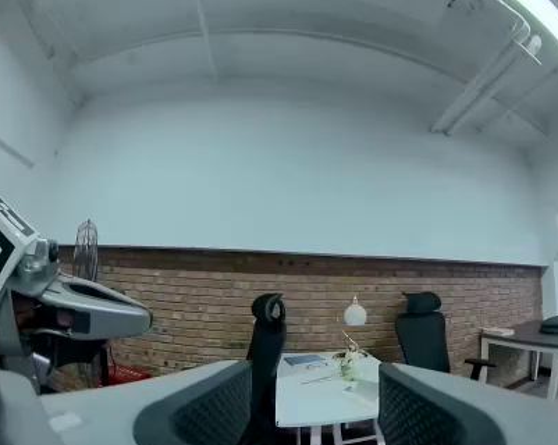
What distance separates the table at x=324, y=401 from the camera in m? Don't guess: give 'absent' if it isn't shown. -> approx. 0.58 metres
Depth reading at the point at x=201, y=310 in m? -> approx. 1.38 metres
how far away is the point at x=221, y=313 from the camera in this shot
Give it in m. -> approx. 1.37 metres
